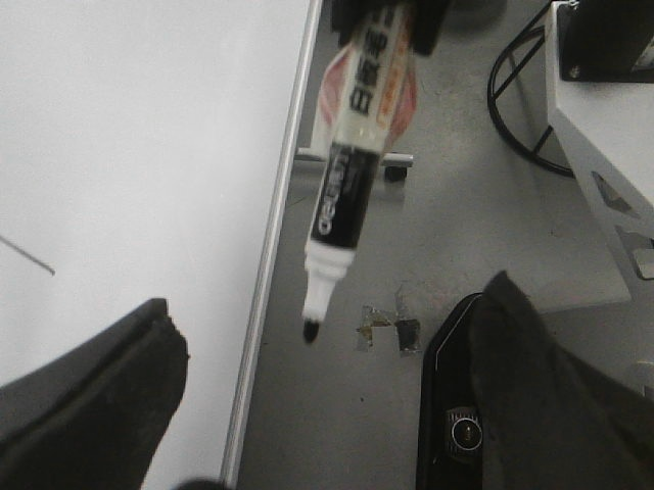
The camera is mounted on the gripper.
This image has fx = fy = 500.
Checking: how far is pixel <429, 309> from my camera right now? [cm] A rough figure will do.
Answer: 113 cm
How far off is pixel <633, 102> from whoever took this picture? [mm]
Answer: 425 mm
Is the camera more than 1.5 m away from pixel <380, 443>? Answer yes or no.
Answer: no
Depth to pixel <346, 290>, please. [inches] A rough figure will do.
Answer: 46 in
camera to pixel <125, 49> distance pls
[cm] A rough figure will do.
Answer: 37 cm
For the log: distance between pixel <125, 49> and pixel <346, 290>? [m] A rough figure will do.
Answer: 0.86 m
